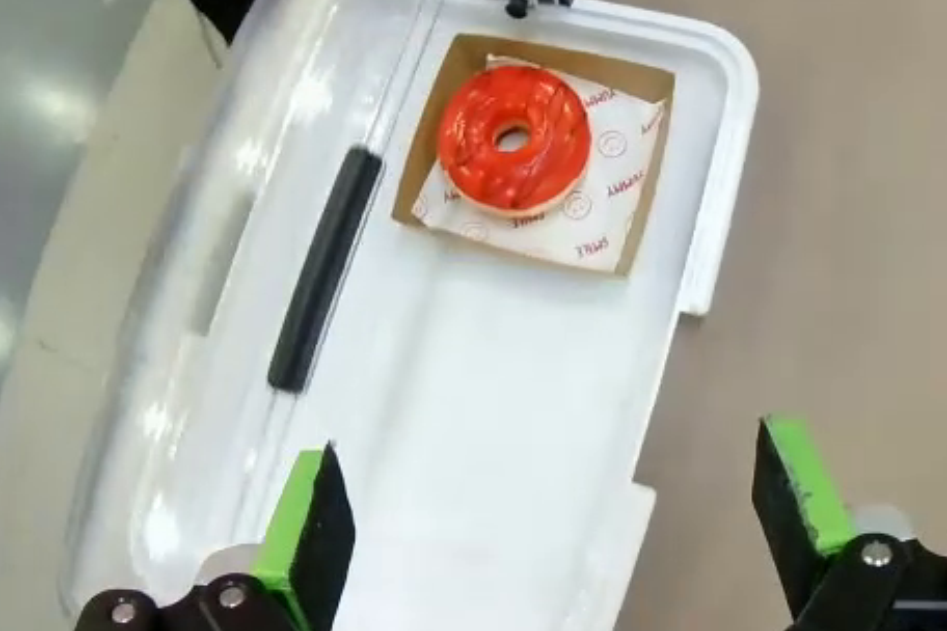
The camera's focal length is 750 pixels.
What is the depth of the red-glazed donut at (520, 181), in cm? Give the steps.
True size ≈ 9.0 cm
Opposite edges: (461, 193), (568, 85)
Size in pixels = √((568 − 461)² + (193 − 85)²) = 152 px
Depth = focal length × true size / size in pixels = 750 × 9.0 / 152 = 44.4 cm
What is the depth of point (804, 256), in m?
0.431
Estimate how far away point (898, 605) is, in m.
0.085
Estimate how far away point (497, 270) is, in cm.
44.8
